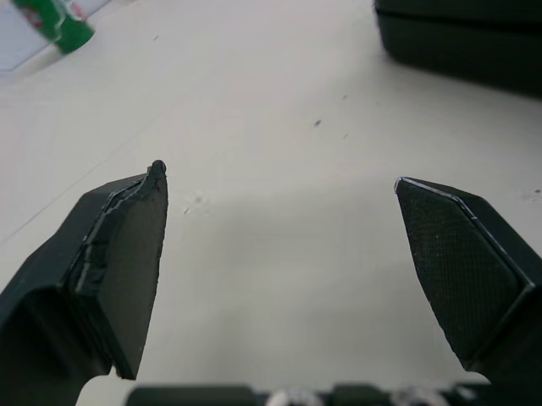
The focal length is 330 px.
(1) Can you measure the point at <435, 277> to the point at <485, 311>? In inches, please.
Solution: Approximately 0.7in
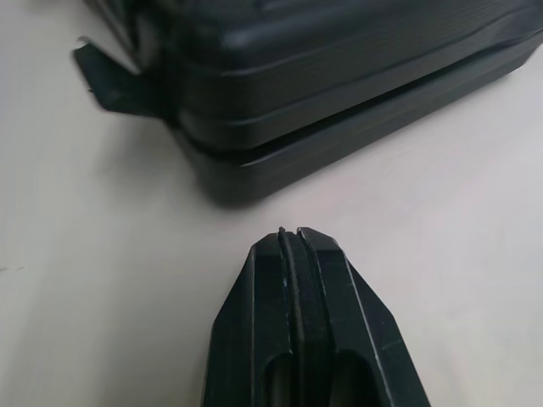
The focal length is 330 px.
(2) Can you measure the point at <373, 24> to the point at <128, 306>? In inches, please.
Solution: Approximately 4.0in
